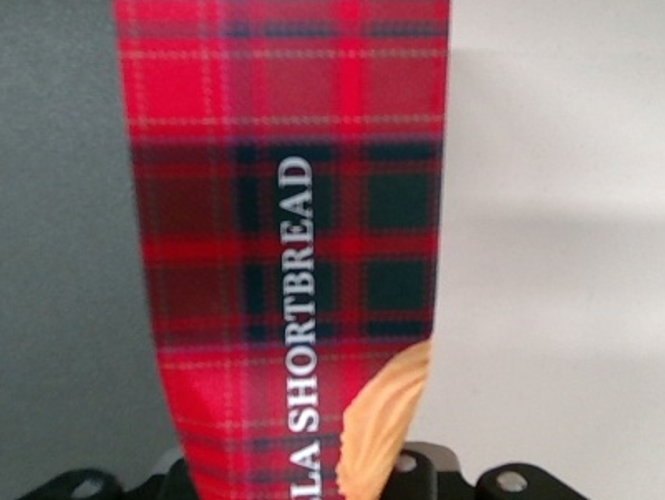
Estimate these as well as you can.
Give the depth of the tray at [655, 210] relative to the camera.
25.1 cm

pixel [664, 436] vs the box at [289, 243], which is further away
Pixel [664, 436]

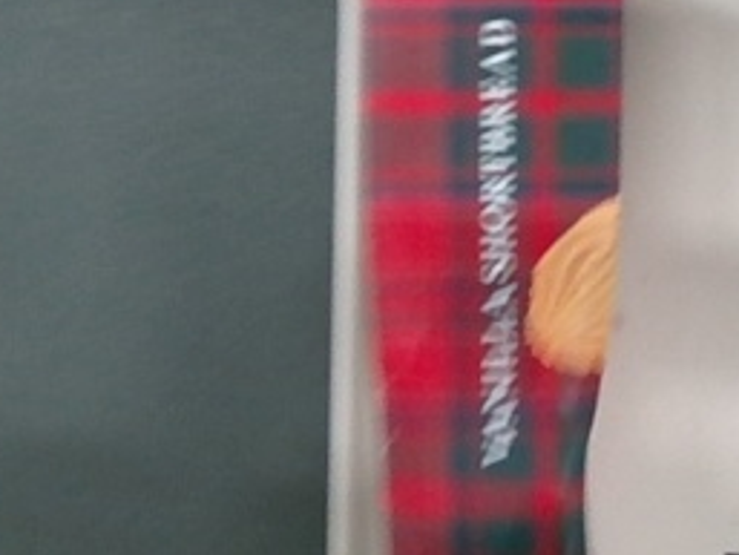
Give the depth of the slim red cookie box at [493, 251] relative to the camera.
17.6 cm

pixel [24, 119] vs pixel [455, 435], which is further away
Pixel [24, 119]

